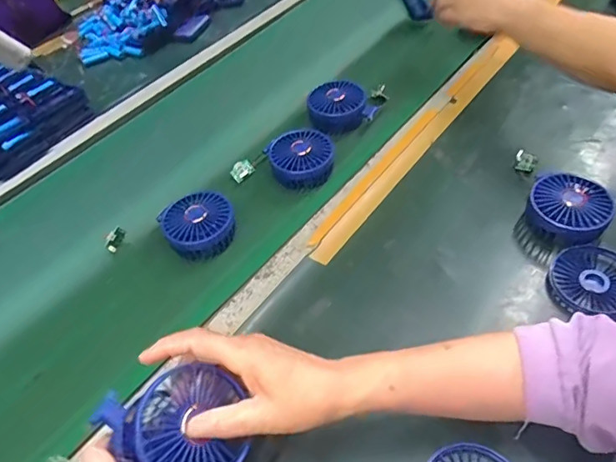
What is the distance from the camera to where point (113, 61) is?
3.174 ft

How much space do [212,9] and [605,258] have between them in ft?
2.942

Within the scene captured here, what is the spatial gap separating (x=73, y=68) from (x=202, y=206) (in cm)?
54.4

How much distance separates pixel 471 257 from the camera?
60.7 centimetres

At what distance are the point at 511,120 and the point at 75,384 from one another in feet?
2.368

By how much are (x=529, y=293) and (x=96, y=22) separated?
0.951 m

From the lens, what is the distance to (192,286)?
730mm

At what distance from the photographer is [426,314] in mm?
564

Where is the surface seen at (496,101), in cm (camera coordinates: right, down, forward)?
(28.4, -19.5, 76.7)

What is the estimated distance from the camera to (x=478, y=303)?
56.5 cm

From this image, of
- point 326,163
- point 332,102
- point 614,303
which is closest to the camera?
point 614,303

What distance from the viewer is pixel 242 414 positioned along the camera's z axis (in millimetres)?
367

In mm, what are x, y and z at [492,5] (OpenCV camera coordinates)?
(245, -300, 677)

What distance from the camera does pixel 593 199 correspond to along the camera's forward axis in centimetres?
56.9

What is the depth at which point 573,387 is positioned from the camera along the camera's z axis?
38.1 centimetres

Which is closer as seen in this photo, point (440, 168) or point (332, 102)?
point (440, 168)

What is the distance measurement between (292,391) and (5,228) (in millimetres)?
530

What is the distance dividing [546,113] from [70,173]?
0.710m

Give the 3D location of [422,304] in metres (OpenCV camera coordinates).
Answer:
(0.128, 0.083, 0.571)

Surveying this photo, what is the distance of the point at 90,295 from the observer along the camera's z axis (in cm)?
70.8

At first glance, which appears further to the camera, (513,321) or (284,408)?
(513,321)

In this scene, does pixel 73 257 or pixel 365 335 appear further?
pixel 73 257

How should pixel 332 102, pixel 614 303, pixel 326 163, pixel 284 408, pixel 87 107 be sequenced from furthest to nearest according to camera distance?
pixel 87 107 > pixel 332 102 > pixel 326 163 > pixel 614 303 > pixel 284 408
